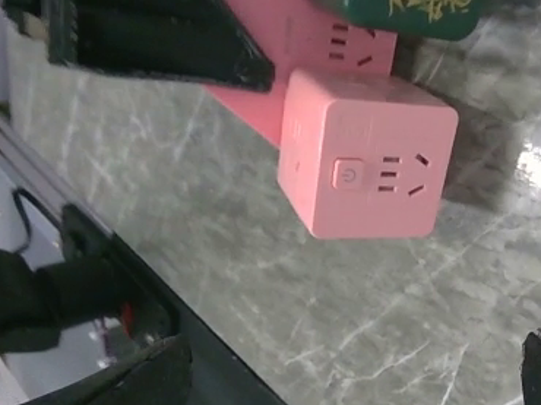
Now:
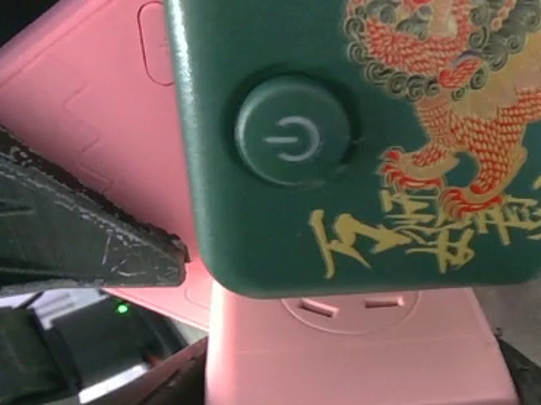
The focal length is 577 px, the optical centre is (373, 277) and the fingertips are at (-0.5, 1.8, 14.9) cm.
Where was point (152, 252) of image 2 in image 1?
[262, 64]
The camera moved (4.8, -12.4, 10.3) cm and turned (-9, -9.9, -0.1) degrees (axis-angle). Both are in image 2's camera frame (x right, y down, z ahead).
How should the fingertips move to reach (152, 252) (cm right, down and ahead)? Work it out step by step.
Match in image 1: (262, 64)
Lens distortion: small
Without the rotation = (262, 64) rotated by (9, 9.9, 0.1) degrees = (359, -41)
Disparity in y = -41 - 252 = -293 px
Pixels from centre = -41 - 277 = -318 px
Depth = (focal length · move down - pixels from centre · move ahead) / disparity = (577 · (-12.4) - (-318) · 10.3) / (-293) = (-7154.8 - (-3275.4)) / (-293) = -3879.4 / (-293) = 13.2 cm
Right of the camera = (x - centre x) · depth / focal length = (152 - 373) · 13.2 / 577 = -5.1 cm
Down from the camera = (y - centre y) · depth / focal length = (252 - 277) · 13.2 / 577 = -0.6 cm
From the fingertips = (right, down, depth) - fingertips = (-5.1, -0.6, 13.2) - (-0.5, 1.8, 14.9) = (-4.6, -2.4, -1.7) cm
Between the fingers? no
